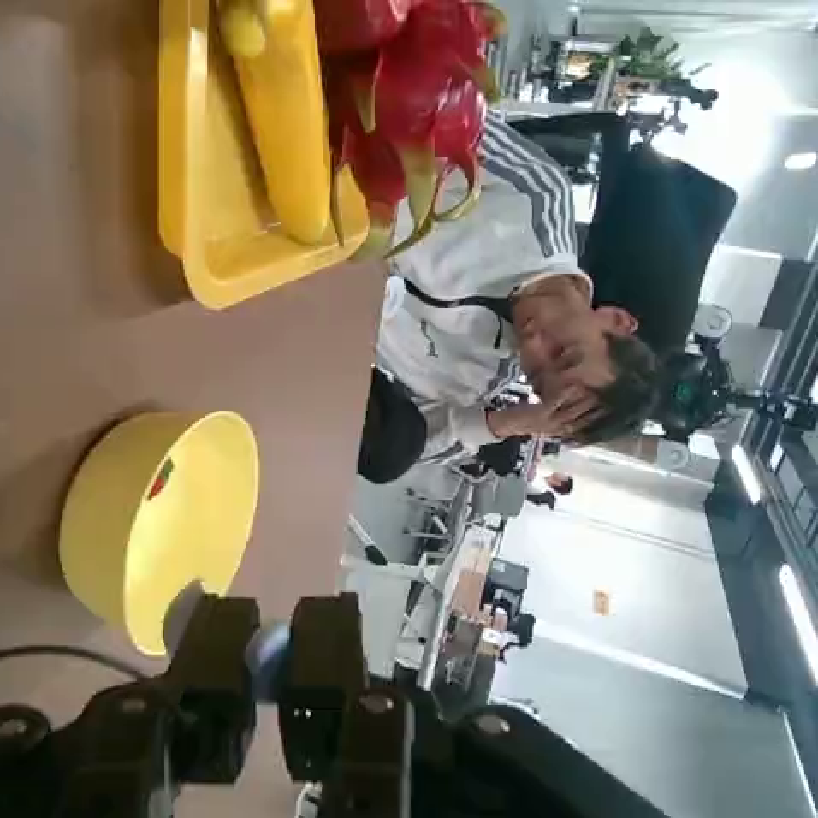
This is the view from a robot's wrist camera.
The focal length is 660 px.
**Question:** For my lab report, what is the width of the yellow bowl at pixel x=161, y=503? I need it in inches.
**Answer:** 4.4

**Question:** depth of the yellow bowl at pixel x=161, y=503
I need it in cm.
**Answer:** 35.6

